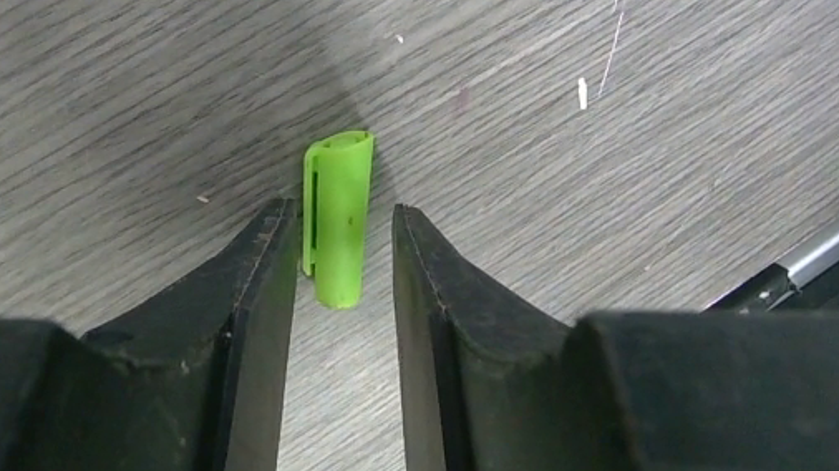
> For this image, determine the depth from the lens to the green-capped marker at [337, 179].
5.6 inches
